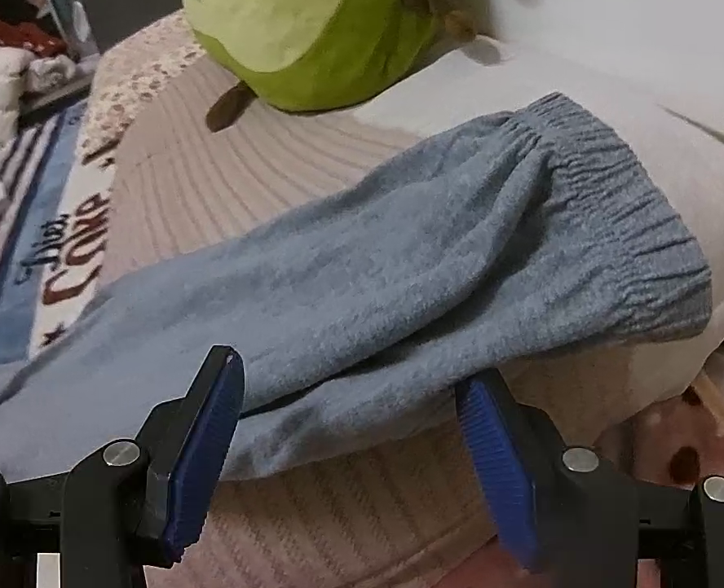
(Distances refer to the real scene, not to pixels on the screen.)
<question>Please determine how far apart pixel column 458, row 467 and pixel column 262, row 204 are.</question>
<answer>About 22.4 cm</answer>
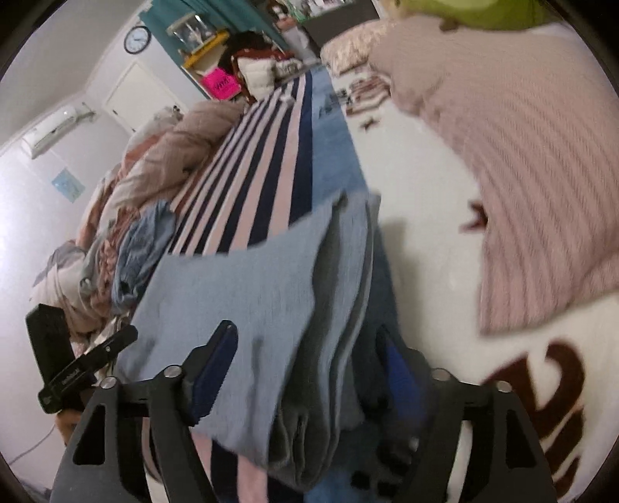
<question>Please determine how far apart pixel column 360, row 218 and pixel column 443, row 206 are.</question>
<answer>About 8.1 cm</answer>
